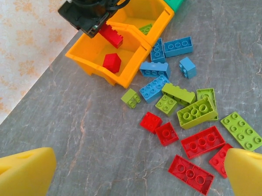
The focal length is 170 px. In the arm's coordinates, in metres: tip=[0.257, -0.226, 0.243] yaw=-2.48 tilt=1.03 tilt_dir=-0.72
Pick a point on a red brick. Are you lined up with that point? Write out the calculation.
Red brick: pixel (113, 35)
Where the gripper would land if lowered vertically: (182, 181)
Offset right in the picture ≈ -0.086 m
Offset up in the picture ≈ 0.244 m
Picture right, in the arm's axes = (cos(yaw), sin(yaw)) = (cos(-2.48), sin(-2.48)) = (-0.789, -0.614)
Picture up, in the arm's axes = (-sin(yaw), cos(yaw)) = (0.614, -0.789)
Move = offset right × picture right + offset up × picture up = -0.086 × (-0.789, -0.614) + 0.244 × (0.614, -0.789) = (0.218, -0.140) m
New position = tip + move = (0.257, -0.226) + (0.218, -0.140) = (0.475, -0.366) m
Length of the move = √(0.218² + (-0.140)²) = 0.259 m
Lined up (within 0.02 m)? 0.259 ≥ 0.02, so no
